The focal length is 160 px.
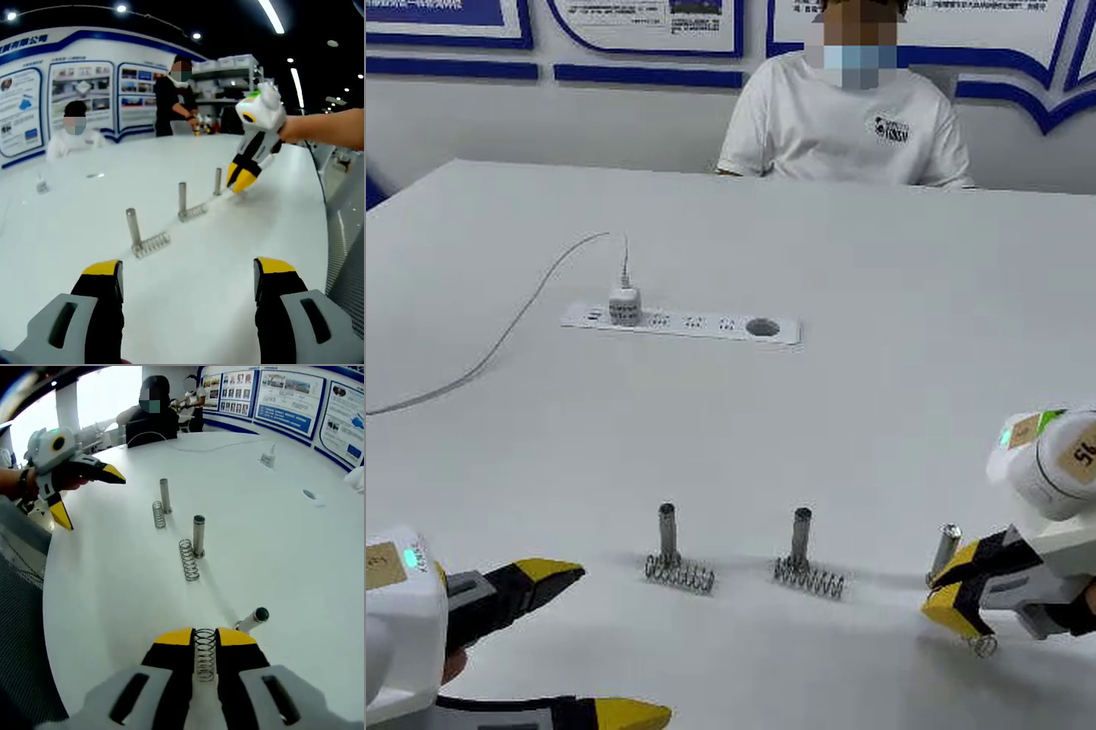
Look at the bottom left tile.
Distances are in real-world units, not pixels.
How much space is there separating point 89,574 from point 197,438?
67.6 centimetres

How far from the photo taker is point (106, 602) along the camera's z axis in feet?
0.541

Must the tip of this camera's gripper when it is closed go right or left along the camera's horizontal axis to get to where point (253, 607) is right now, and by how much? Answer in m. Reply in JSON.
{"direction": "right", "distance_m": 0.052}

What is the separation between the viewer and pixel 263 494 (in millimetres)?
286

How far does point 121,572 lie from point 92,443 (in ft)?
14.075

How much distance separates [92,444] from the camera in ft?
9.277

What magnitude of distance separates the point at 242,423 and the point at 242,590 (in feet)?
10.961

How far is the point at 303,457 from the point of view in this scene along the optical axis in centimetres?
56.0

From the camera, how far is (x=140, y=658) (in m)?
0.126

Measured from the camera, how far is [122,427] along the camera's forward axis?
107.4cm

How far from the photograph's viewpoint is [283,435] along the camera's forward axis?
5.122 feet

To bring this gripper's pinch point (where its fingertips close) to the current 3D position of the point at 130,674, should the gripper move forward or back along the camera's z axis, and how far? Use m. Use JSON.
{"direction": "back", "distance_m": 0.072}

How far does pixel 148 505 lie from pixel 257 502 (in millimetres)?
200

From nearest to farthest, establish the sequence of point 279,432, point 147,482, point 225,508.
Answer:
point 225,508 < point 147,482 < point 279,432

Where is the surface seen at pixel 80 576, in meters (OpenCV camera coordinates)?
(-0.144, 0.037, 0.188)

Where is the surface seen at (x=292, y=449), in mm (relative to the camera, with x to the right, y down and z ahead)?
(634, -619, 655)

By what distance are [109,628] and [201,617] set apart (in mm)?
101

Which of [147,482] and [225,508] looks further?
[147,482]

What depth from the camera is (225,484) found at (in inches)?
12.26

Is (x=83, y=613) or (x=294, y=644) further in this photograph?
(x=83, y=613)

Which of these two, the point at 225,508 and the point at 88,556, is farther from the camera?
the point at 225,508

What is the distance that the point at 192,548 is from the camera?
8.10 inches

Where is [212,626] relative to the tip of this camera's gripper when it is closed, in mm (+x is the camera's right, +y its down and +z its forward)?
(6, 13, 21)

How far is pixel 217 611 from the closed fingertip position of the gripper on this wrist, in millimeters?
34

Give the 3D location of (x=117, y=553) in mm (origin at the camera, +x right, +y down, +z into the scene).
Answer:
(-90, 7, 208)

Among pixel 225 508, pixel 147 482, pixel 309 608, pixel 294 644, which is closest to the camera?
pixel 294 644

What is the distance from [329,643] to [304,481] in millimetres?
457
